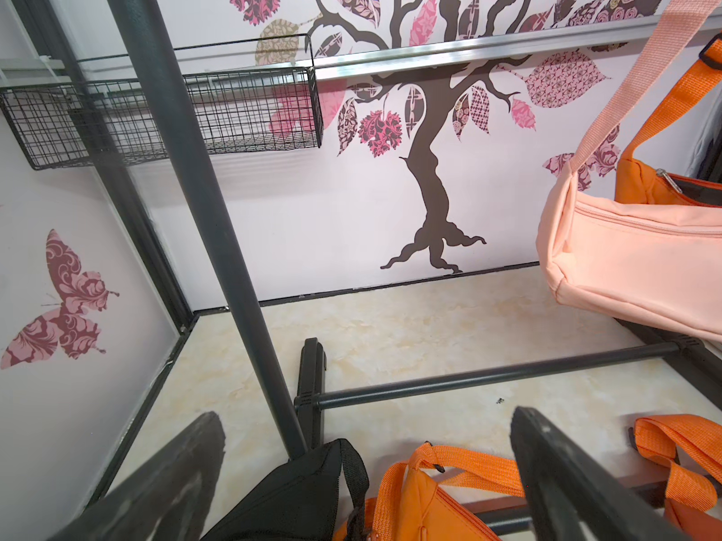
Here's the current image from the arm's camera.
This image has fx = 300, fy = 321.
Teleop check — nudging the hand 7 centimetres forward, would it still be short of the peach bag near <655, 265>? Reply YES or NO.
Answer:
YES
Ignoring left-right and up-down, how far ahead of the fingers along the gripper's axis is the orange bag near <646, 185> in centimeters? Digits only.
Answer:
25.4
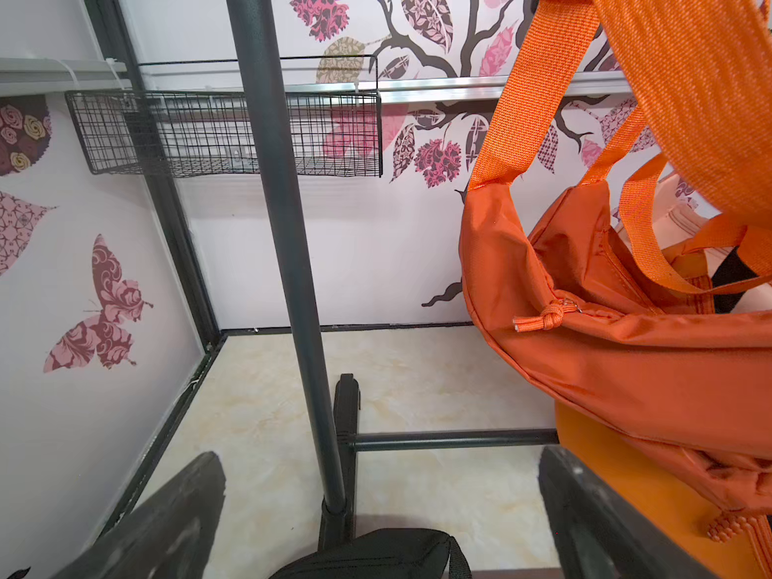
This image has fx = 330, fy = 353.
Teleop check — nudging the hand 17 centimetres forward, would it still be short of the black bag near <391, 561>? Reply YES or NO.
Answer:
NO
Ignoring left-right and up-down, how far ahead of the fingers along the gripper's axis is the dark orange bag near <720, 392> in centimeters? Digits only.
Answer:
8.4
